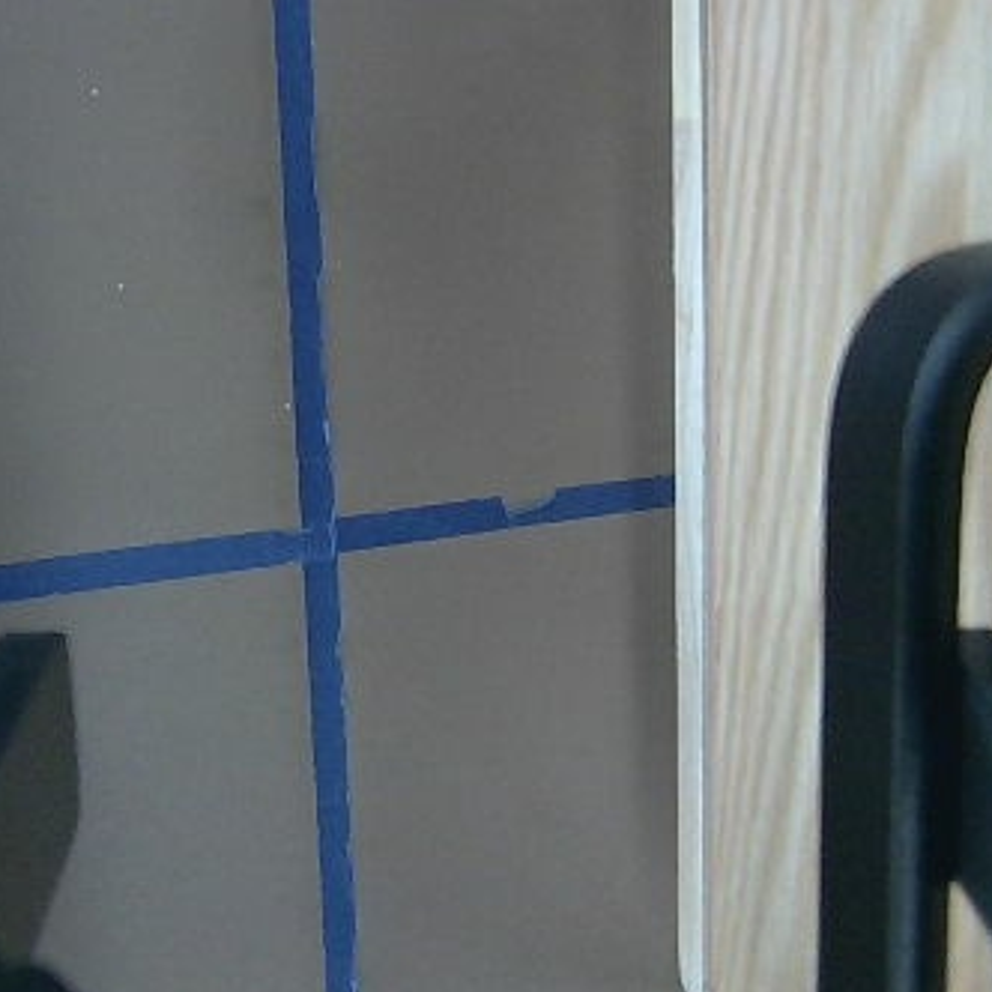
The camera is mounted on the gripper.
> Is the gap between the fingertips and the handle seen at (903, 602) smaller than 9 cm?
Yes
